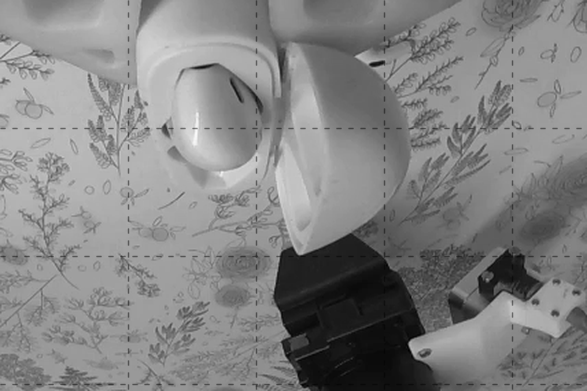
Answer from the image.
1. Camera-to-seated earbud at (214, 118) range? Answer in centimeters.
7 cm
